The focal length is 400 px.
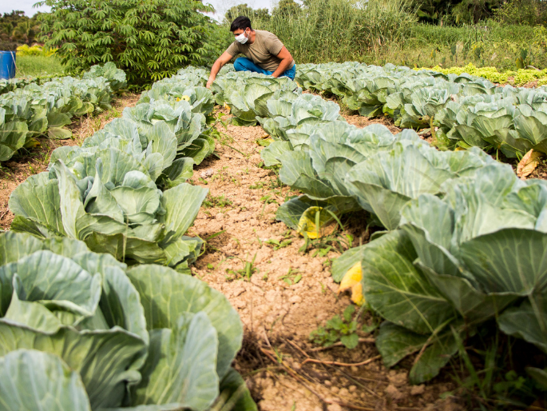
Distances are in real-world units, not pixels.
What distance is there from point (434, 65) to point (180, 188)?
9.75 meters

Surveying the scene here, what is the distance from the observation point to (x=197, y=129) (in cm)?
372

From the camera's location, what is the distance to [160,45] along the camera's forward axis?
10238mm

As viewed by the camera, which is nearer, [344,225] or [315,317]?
[315,317]

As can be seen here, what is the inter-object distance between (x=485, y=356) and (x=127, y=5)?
11.3m

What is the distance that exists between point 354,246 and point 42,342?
160 cm

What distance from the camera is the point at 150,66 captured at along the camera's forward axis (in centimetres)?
1049

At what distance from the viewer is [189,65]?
11.6m

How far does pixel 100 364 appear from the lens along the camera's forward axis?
102 cm

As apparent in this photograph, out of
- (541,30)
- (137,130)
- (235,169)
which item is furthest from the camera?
(541,30)

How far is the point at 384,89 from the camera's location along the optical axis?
5.23m

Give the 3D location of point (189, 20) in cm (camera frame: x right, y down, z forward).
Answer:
(-227, -501, 1083)

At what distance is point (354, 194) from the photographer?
200cm

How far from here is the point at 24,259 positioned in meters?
1.13

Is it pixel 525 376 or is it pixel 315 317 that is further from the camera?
pixel 315 317

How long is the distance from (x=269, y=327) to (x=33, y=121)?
4150 mm

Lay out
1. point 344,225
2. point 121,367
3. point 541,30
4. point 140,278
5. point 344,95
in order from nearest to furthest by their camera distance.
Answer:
point 121,367 → point 140,278 → point 344,225 → point 344,95 → point 541,30

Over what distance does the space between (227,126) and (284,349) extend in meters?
4.21

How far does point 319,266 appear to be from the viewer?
214cm

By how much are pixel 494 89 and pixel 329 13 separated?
968cm

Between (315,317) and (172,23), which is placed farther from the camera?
(172,23)

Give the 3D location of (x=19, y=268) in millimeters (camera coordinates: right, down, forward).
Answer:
(-697, 172, 1123)

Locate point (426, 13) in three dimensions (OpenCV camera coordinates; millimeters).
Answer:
(15291, -19157, 39512)
